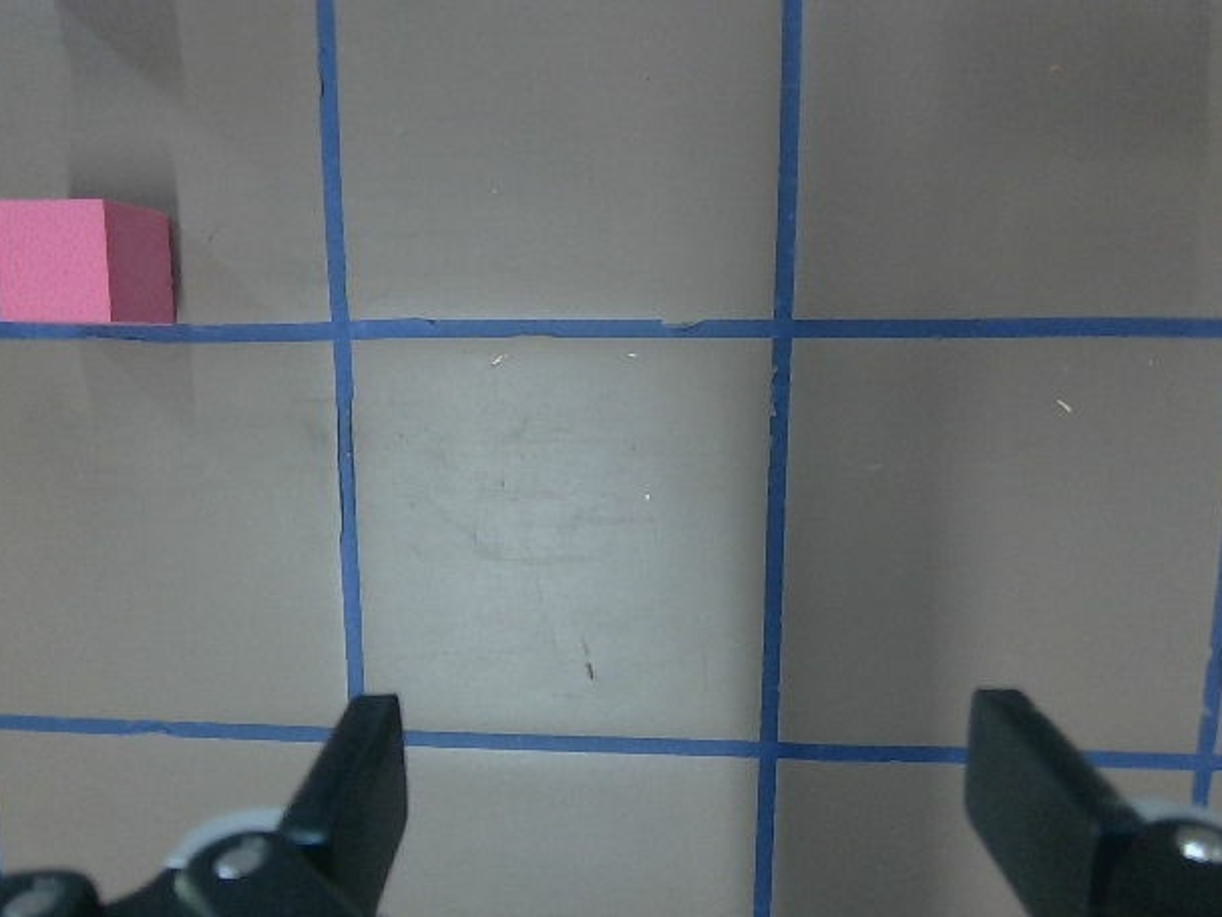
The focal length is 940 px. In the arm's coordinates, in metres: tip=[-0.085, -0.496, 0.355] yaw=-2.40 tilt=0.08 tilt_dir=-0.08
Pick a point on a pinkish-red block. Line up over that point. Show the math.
Pinkish-red block: at (75, 260)
Spot straight below the gripper: (690, 453)
Offset right in the image ≈ -0.302 m
Offset up in the image ≈ 0.106 m
Image right, in the arm's axes = (cos(yaw), sin(yaw)) = (cos(-2.40), sin(-2.40)) = (-0.737, -0.675)
Image up, in the arm's axes = (-sin(yaw), cos(yaw)) = (0.675, -0.737)
Move = offset right * image right + offset up * image up = -0.302 * (-0.737, -0.675) + 0.106 * (0.675, -0.737) = (0.294, 0.126) m
New position = tip + move = (-0.085, -0.496) + (0.294, 0.126) = (0.209, -0.370) m
Distance to move = sqrt(0.294^2 + 0.126^2) = 0.320 m
Lined up before moving (within 0.02 m)? 0.320 >= 0.02, so no
